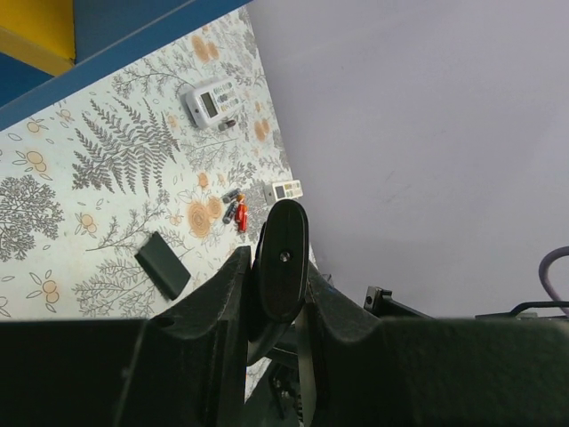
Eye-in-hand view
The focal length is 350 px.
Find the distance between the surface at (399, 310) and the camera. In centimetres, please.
The surface at (399, 310) sits about 24.1 cm away.
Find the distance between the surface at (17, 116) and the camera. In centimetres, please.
The surface at (17, 116) sits about 16.3 cm away.
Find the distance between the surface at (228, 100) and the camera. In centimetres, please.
The surface at (228, 100) sits about 51.0 cm away.
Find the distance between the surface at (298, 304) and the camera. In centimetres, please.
The surface at (298, 304) sits about 8.7 cm away.
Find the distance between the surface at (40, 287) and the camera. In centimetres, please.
The surface at (40, 287) sits about 24.1 cm away.
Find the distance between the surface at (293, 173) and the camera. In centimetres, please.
The surface at (293, 173) sits about 80.9 cm away.
